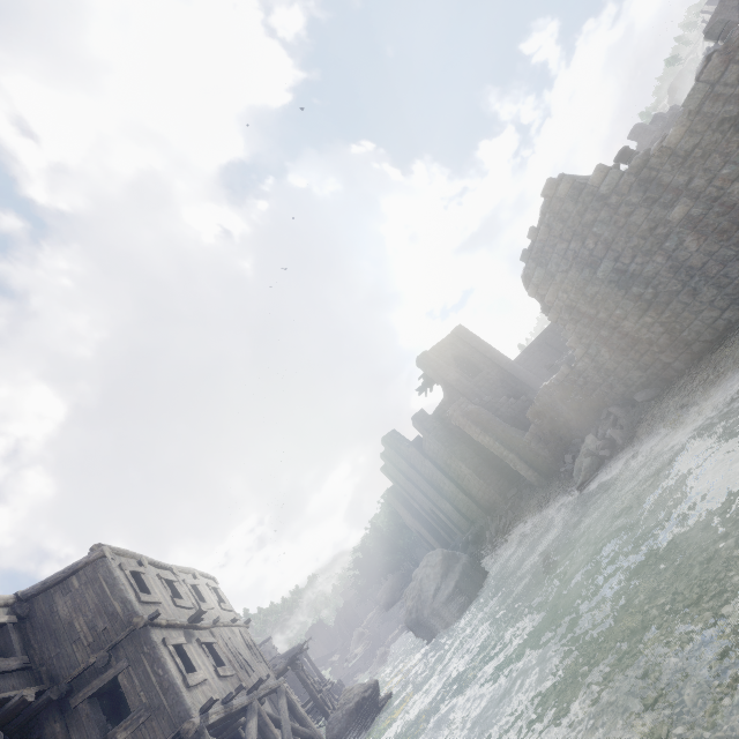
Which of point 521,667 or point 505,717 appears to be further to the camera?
point 521,667

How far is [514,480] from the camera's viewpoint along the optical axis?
26.9m

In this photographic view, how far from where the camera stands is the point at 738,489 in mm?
7027

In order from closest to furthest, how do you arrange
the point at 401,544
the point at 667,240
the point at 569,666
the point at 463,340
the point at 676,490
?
the point at 569,666
the point at 676,490
the point at 667,240
the point at 463,340
the point at 401,544

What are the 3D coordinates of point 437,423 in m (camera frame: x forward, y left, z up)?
(29.67, -5.42, -4.31)

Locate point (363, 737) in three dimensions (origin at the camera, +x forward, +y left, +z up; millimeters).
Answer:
(18375, 316, -18289)

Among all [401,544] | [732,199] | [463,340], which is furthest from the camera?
[401,544]

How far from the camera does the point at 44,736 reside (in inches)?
340

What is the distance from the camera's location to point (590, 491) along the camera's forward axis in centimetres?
1450

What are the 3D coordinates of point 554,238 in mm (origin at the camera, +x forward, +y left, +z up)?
(13750, -6896, 4877)

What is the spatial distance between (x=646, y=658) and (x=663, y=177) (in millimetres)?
11758

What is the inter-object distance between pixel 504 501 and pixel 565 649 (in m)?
19.0

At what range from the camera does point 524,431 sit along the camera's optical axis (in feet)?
79.5

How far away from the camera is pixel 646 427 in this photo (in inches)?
521

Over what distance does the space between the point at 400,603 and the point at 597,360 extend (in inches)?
2511

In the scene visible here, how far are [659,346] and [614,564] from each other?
26.1ft

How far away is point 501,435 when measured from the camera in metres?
23.2

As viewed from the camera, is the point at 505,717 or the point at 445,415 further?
the point at 445,415

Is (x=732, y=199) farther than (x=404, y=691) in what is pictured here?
No

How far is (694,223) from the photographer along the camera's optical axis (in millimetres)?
10539

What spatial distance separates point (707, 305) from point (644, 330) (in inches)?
77.4

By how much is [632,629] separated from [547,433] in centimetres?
1399

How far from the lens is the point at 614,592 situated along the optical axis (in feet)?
27.2
